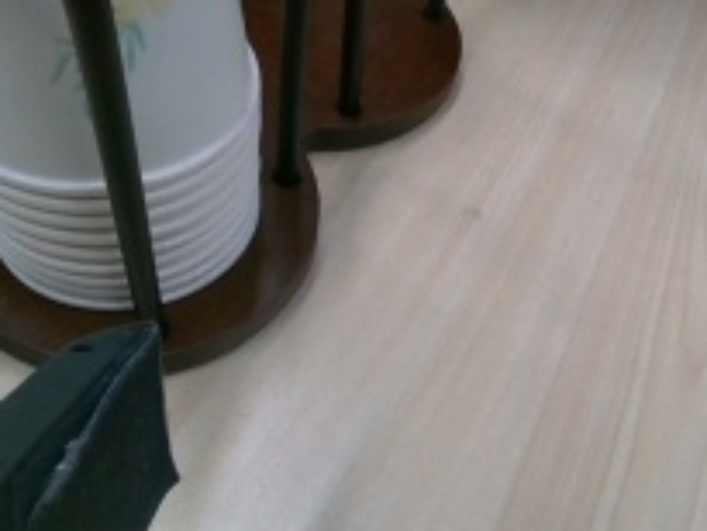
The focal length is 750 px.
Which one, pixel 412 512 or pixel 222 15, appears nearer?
pixel 222 15

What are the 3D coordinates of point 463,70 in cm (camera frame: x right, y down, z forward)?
(4.2, -7.3, 28.4)

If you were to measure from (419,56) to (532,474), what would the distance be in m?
0.154

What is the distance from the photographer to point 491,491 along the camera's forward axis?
7.23 inches

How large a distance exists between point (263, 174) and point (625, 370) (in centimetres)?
12.0

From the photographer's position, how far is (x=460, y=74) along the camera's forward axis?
0.283m

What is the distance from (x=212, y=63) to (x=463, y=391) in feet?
0.346

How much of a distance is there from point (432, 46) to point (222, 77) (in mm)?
133

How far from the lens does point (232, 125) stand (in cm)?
17.1

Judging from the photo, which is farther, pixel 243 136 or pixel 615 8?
pixel 615 8

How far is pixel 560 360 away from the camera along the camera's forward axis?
210mm

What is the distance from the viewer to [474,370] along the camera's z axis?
0.205m

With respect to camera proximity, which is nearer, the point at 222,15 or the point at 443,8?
the point at 222,15

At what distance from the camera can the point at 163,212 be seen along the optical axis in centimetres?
16.8

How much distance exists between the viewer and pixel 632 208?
250mm

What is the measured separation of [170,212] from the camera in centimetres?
16.9

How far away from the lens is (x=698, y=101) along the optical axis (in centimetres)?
28.9

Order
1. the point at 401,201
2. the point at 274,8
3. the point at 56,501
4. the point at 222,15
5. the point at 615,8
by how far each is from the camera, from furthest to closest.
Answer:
the point at 615,8
the point at 274,8
the point at 401,201
the point at 222,15
the point at 56,501

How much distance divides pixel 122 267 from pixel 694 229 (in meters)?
0.182

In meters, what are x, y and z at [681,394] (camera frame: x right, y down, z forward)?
(0.093, 0.037, 0.207)

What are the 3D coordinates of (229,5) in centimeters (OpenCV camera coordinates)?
(-2.5, -5.3, 15.6)

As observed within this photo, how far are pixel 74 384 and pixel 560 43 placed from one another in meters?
0.269

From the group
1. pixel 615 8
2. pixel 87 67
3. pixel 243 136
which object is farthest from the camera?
pixel 615 8
